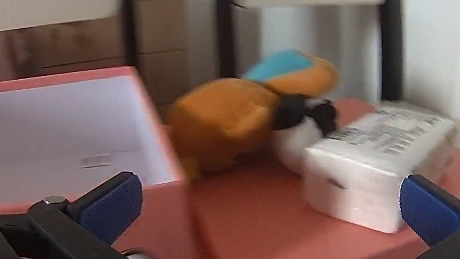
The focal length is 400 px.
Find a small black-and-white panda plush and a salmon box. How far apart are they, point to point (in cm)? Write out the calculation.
Small black-and-white panda plush: pixel (303, 119), depth ≈ 36.6 cm
Salmon box: pixel (9, 143), depth ≈ 42.6 cm
Gap in the image plane ≈ 36.4 cm
Depth gap = 42.6 - 36.6 = 6.0 cm
Distance = √(gap in the image plane² + depth gap²) = √(36.4² + 6.0²) = 36.9 cm
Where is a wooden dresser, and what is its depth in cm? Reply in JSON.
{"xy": [87, 45], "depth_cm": 88.9}
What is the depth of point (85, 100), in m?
0.456
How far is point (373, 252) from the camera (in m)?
0.259
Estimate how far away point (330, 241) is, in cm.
27.7
